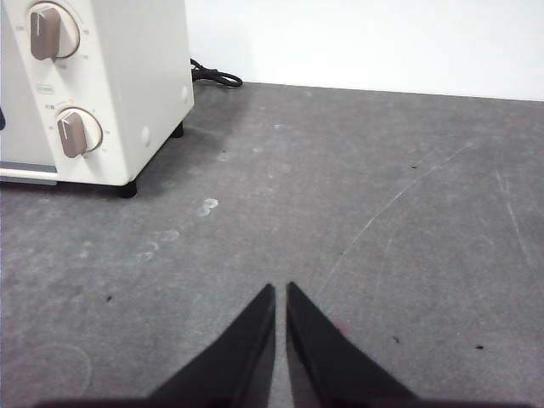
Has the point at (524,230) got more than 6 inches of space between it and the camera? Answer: yes
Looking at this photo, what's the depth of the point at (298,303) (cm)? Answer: 10.4 centimeters
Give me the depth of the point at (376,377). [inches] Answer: 2.8 inches
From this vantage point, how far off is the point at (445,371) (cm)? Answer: 22.9 centimeters
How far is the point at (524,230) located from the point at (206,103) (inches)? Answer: 17.8 inches
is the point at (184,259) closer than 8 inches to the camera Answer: no
